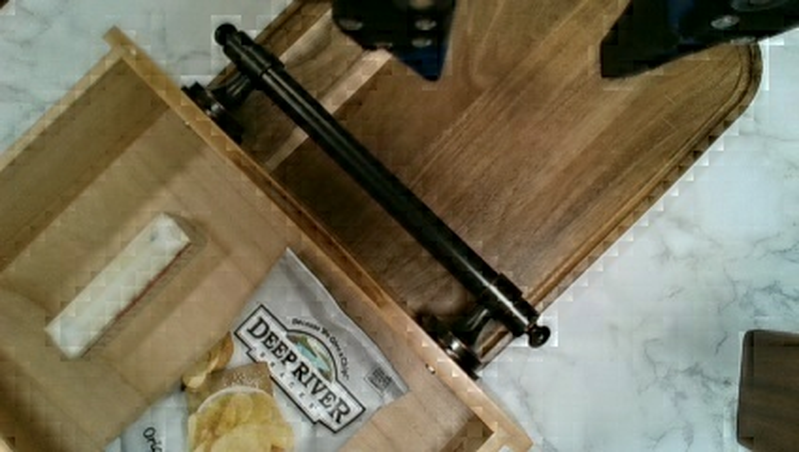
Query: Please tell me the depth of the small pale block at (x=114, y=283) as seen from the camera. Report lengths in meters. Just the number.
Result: 0.401
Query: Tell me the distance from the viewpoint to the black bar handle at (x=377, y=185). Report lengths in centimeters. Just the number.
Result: 37.9
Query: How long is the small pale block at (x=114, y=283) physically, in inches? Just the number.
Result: 4.5
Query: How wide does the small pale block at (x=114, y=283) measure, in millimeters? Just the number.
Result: 29
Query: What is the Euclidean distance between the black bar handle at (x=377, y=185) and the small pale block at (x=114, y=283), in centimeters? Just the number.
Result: 19.5
